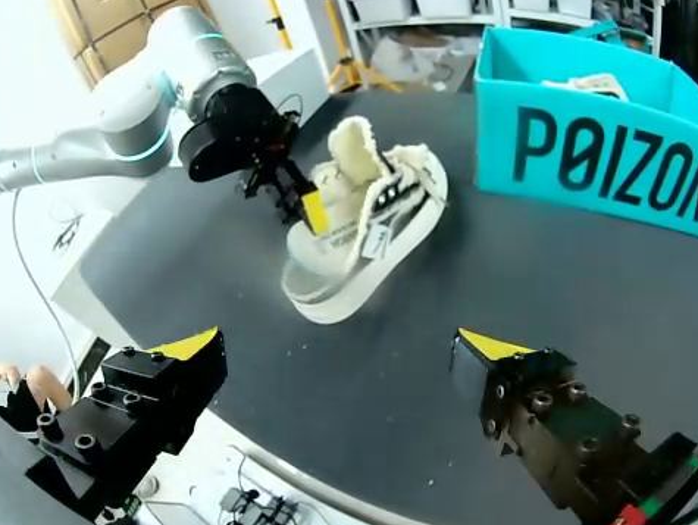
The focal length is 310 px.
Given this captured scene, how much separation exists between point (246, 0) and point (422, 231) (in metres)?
2.195

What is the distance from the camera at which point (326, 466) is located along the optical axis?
0.757ft

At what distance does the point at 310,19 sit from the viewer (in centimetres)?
174.4

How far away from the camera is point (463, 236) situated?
0.343 m

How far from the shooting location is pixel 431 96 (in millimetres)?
565

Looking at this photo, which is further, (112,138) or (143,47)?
(143,47)

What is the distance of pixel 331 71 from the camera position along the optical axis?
213.0cm

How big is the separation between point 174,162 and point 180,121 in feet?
0.509

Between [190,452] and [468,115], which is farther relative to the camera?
[190,452]

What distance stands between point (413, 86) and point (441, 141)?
2.030 m

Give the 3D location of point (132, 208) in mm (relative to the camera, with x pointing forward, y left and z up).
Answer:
(623, 532, 119)

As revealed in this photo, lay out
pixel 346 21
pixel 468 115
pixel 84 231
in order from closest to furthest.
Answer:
1. pixel 468 115
2. pixel 84 231
3. pixel 346 21

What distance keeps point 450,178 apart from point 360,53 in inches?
95.63

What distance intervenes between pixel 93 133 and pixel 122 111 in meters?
0.059

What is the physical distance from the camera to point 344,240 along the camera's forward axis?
30.6cm

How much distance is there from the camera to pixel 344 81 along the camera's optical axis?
7.195 feet

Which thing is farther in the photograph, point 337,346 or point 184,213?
point 184,213

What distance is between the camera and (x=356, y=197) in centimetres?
32.7

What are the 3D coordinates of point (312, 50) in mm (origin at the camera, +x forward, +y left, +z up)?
(578, 82, 473)

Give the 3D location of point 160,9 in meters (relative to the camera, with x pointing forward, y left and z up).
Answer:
(0.956, 0.966, 1.251)

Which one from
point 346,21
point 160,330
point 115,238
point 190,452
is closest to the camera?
point 160,330

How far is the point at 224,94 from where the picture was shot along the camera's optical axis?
27.6 centimetres

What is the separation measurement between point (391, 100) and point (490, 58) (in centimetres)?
24.8
